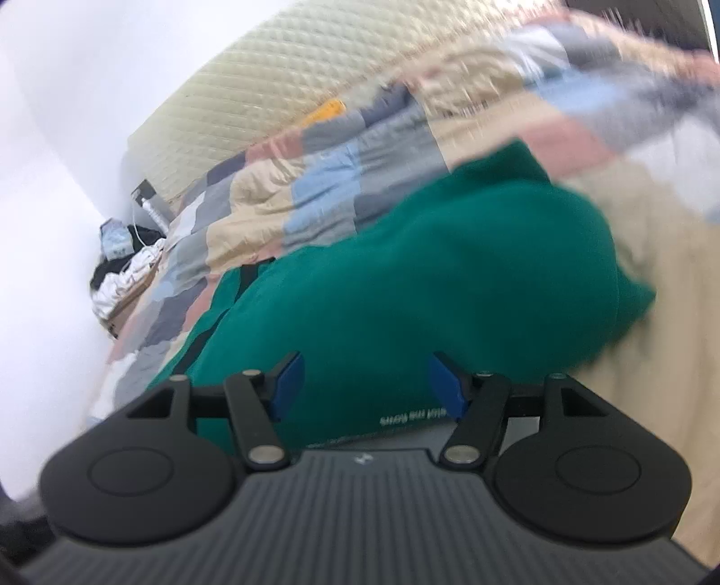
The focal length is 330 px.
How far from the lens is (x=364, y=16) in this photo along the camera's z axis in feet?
2.676

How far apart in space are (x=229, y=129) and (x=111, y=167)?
0.692 m

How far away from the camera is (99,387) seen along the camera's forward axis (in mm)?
604

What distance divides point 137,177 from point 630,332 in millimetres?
1640

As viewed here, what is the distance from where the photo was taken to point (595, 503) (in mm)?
36

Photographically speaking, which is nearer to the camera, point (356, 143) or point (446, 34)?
point (356, 143)

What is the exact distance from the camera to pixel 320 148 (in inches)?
28.19

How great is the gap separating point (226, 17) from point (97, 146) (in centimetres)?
82.5

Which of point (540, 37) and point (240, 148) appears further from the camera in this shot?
point (240, 148)

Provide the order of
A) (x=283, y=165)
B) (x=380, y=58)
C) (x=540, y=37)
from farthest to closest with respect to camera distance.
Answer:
(x=380, y=58), (x=283, y=165), (x=540, y=37)

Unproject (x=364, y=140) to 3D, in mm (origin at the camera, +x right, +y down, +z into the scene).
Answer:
(-7, -300, 683)

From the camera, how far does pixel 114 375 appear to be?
58.6 centimetres

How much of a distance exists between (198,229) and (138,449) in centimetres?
91.4

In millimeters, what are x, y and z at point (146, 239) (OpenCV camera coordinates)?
(-973, -172, 1230)

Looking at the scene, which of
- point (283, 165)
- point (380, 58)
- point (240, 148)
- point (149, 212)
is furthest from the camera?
point (149, 212)

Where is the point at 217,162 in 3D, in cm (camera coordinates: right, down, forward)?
(-54.6, -42.3, 107.9)

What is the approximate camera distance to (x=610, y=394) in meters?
0.162

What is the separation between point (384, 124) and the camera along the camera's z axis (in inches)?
26.64

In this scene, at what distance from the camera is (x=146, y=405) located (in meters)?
0.069

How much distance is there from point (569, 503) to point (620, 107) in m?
0.619

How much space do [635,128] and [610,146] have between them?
69 mm

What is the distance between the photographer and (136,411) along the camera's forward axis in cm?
6.5

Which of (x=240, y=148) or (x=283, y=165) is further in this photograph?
(x=240, y=148)
